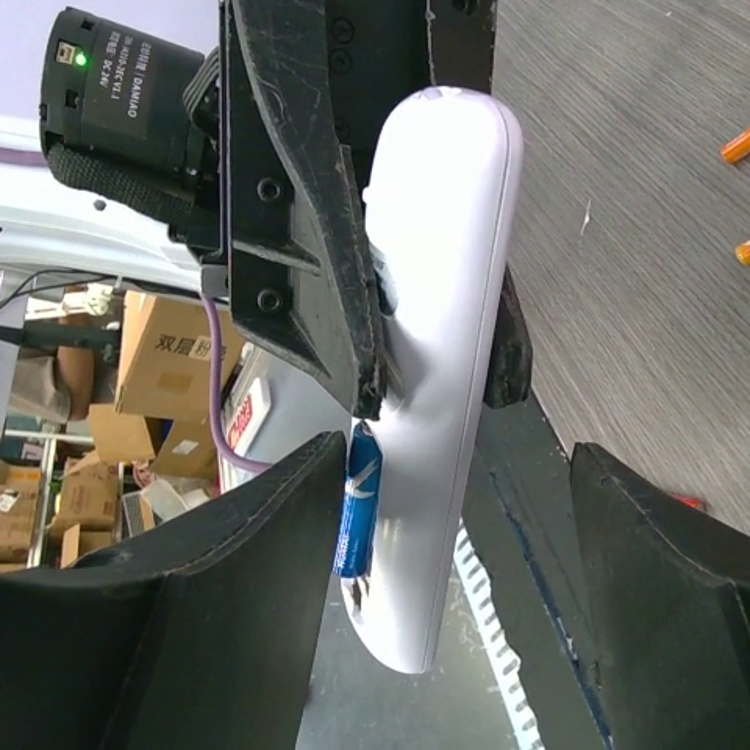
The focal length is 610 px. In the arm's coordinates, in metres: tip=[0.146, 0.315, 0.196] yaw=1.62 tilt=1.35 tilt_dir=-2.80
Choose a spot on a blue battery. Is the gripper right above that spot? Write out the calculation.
Blue battery: pixel (363, 503)
Spot straight below the gripper: (456, 448)
Error right in the picture ≈ -0.011 m
Error up in the picture ≈ -0.013 m
Picture right, in the arm's axes = (cos(yaw), sin(yaw)) = (cos(1.62), sin(1.62)) = (-0.049, 0.999)
Picture up, in the arm's axes = (-sin(yaw), cos(yaw)) = (-0.999, -0.049)
Move = error right × picture right + error up × picture up = -0.011 × (-0.049, 0.999) + (-0.013) × (-0.999, -0.049) = (0.014, -0.010) m
Goal = tip + move = (0.146, 0.315) + (0.014, -0.010) = (0.160, 0.305) m
Length of the move = √(0.014² + (-0.010)²) = 0.017 m
Lined up (within 0.02 m)? 0.017 < 0.02, so yes
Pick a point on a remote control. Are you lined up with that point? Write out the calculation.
Remote control: pixel (435, 389)
Spot straight below the gripper: (456, 448)
Error right in the picture ≈ 0.023 m, ignoring height (the point only appears left of the landing spot because of the viewpoint)
Error up in the picture ≈ 0.005 m
Picture right, in the arm's axes = (cos(yaw), sin(yaw)) = (cos(1.62), sin(1.62)) = (-0.049, 0.999)
Picture up, in the arm's axes = (-sin(yaw), cos(yaw)) = (-0.999, -0.049)
Move = error right × picture right + error up × picture up = 0.023 × (-0.049, 0.999) + 0.005 × (-0.999, -0.049) = (-0.006, 0.023) m
Goal = tip + move = (0.146, 0.315) + (-0.006, 0.023) = (0.140, 0.338) m
Length of the move = √((-0.006)² + 0.023²) = 0.024 m
Lined up (within 0.02 m)? 0.024 ≥ 0.02, so no
